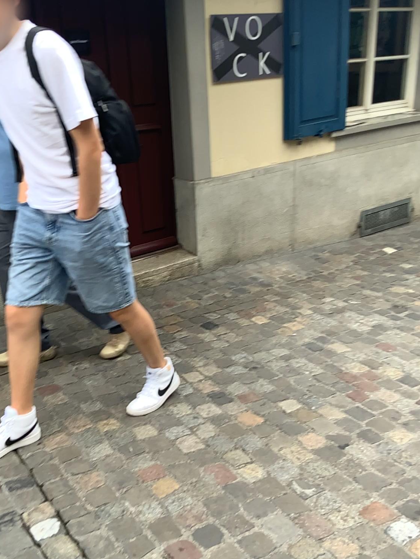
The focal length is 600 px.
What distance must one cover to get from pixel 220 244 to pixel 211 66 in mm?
1158

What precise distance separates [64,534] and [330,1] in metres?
3.71

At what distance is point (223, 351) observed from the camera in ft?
10.0

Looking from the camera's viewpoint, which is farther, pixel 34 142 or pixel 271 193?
pixel 271 193

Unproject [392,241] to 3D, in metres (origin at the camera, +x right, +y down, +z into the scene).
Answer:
(1.47, -0.31, 4.90)

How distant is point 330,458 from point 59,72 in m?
1.61

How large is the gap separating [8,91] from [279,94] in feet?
9.53

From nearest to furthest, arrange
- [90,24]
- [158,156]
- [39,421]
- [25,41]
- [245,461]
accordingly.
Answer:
[25,41], [245,461], [39,421], [90,24], [158,156]

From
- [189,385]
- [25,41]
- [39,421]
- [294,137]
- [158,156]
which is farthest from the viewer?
[294,137]

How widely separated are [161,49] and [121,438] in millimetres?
2462

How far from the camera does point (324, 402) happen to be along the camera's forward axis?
2.60 m

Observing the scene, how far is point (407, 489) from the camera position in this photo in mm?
2040

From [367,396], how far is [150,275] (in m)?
1.77

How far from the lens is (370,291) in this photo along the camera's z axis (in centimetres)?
387

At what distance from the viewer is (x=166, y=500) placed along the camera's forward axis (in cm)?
197

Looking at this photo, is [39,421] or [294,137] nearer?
[39,421]

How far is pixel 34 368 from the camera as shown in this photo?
227 cm

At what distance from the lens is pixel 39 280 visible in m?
2.11

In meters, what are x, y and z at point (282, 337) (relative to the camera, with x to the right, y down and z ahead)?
(0.39, 0.31, 3.22)

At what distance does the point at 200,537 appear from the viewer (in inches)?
71.2

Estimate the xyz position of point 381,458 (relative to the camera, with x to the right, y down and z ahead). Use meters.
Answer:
(0.63, 0.66, 2.20)

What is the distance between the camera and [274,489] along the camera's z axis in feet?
6.70

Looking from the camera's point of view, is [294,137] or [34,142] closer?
[34,142]
